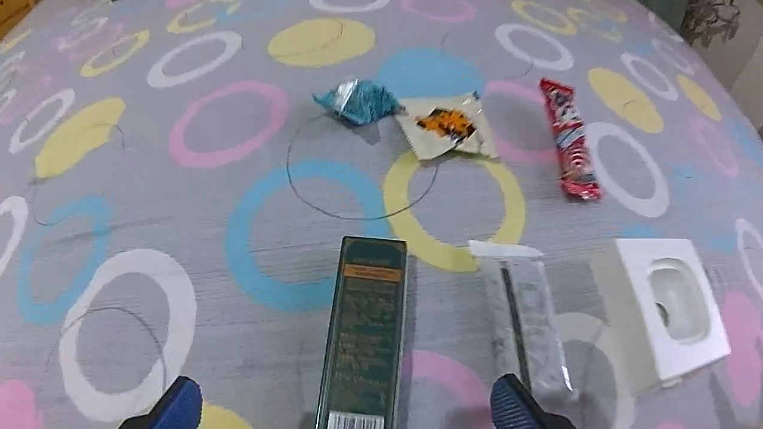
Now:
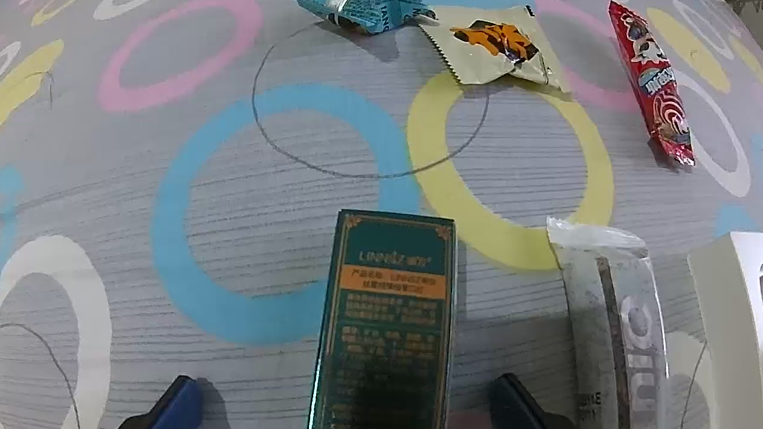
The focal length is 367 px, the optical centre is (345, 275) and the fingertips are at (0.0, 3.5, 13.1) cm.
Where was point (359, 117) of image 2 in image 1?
[354, 182]
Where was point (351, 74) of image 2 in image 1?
[349, 153]
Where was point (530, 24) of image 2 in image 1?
[474, 108]
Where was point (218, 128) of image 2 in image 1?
[265, 186]
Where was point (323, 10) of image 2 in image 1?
[330, 106]
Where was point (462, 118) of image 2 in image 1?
[419, 181]
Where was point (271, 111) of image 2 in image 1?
[299, 177]
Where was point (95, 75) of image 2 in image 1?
[161, 135]
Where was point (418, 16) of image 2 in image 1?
[394, 109]
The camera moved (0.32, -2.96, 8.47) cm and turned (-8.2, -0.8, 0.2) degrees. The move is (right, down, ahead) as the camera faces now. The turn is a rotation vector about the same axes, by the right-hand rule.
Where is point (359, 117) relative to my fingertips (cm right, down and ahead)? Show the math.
Same point in image 1: (354, 182)
Lens distortion: small
Without the rotation = (354, 182) rotated by (8.2, 0.8, -0.2) degrees = (359, 123)
Shift in y = 123 - 117 = 6 px, too small to triangulate
Depth by eye ≈ 13.6 cm
Right of the camera ≈ 0.5 cm
Down from the camera ≈ -6.3 cm
Offset = (right, down, depth) - fingertips = (0.5, -6.3, 13.6) - (0.0, 3.5, 13.1) = (0.5, -9.8, 0.5) cm
Between the fingers? no
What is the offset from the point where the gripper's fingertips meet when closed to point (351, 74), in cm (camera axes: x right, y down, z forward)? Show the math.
Same point in image 1: (349, 153)
Lens distortion: too large to triangulate
Depth by eye ≈ 14.4 cm
Right of the camera ≈ 0.2 cm
Down from the camera ≈ -8.9 cm
Offset = (right, down, depth) - fingertips = (0.2, -8.9, 14.4) - (0.0, 3.5, 13.1) = (0.2, -12.4, 1.3) cm
Between the fingers? no
